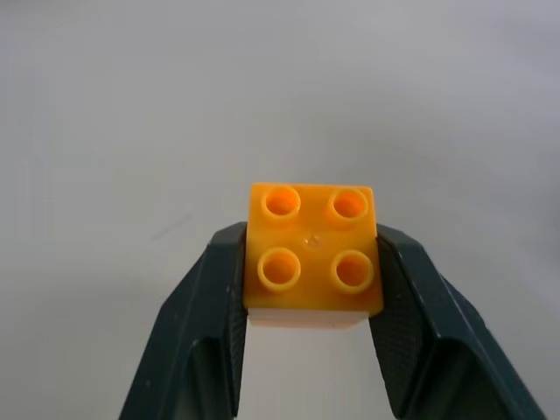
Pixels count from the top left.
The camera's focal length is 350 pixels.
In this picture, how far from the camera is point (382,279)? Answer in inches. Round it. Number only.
3
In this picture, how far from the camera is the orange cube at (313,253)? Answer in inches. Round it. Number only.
3
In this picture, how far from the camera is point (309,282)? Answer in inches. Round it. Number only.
3
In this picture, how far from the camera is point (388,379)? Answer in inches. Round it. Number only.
3
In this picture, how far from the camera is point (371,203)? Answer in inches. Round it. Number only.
4
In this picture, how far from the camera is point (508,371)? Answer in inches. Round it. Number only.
2
